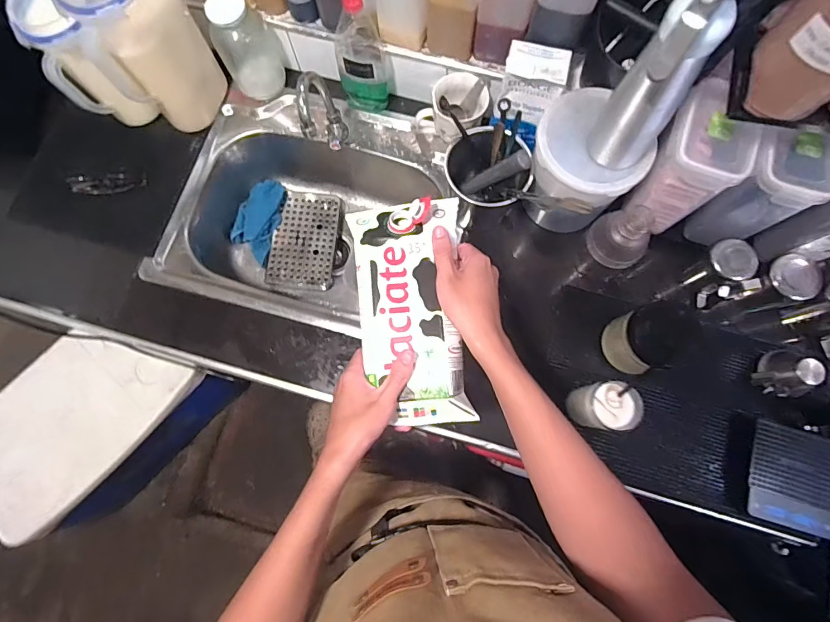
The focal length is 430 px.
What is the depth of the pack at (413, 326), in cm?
49.8
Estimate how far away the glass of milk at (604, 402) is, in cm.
64.9
